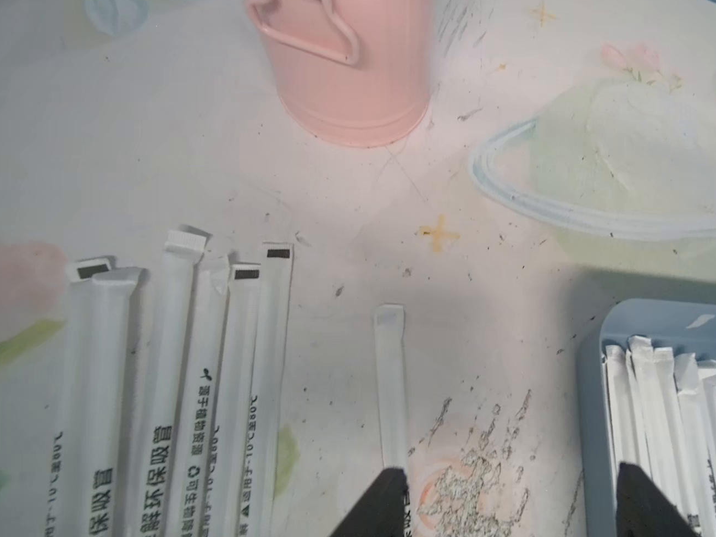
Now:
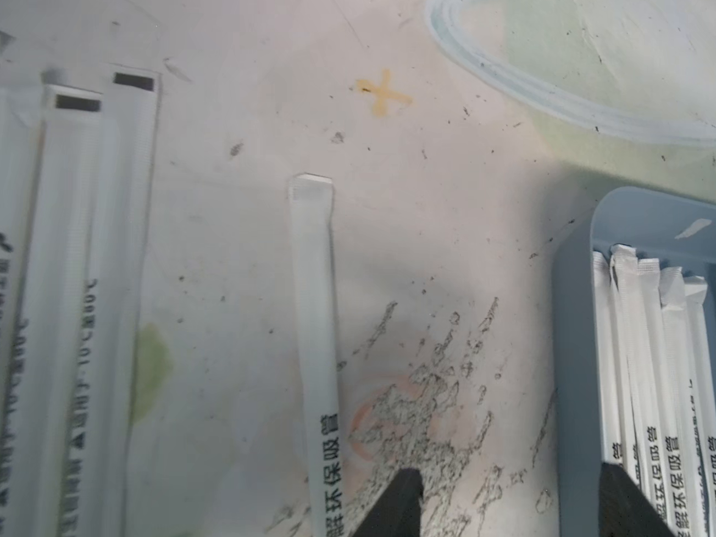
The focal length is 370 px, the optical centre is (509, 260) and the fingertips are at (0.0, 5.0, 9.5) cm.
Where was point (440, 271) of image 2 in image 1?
[484, 370]
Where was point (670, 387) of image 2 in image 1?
[689, 466]
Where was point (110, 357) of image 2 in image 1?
[263, 451]
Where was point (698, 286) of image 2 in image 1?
[712, 370]
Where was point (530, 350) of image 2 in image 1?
[559, 435]
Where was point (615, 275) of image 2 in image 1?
[632, 364]
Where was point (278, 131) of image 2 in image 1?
[366, 274]
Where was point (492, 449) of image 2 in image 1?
[530, 522]
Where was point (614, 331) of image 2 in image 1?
[632, 415]
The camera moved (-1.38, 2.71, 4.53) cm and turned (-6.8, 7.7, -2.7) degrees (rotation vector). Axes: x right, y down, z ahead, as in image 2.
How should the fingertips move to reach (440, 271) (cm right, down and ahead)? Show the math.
Same point in image 1: (484, 370)
Lens distortion: small, but non-square pixels can throw off triangulation
Depth by eye ~ 16.1 cm
Right of the camera = (x - centre x) * depth / focal length = (440 - 509) * 16.1 / 370 = -3.0 cm
Down from the camera = (y - centre y) * depth / focal length = (271 - 260) * 16.1 / 370 = 0.5 cm
Offset = (right, down, depth) - fingertips = (-3.0, 0.5, 16.1) - (0.0, 5.0, 9.5) = (-3.0, -4.5, 6.6) cm
Between the fingers? no
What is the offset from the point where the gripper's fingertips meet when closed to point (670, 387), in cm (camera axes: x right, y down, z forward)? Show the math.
Same point in image 1: (689, 466)
Lens distortion: small
With the camera's turn undone = (689, 466) rotated by (6.8, -7.7, 2.7) degrees = (615, 409)
Disparity in x = 615 - 670 = -55 px
Pixels from centre = 615 - 509 = 106 px
Depth = (focal length * move right - pixels from centre * move ahead) / disparity = (370 * (-1.38) - 106 * 4.53) / (-55) = (-510.6 - 480.18) / (-55) = -990.78 / (-55) = 18.0 cm
Right of the camera ~ 7.9 cm
Down from the camera ~ 5.7 cm
Offset = (right, down, depth) - fingertips = (7.9, 5.7, 18.0) - (0.0, 5.0, 9.5) = (7.9, 0.7, 8.5) cm
Between the fingers? no
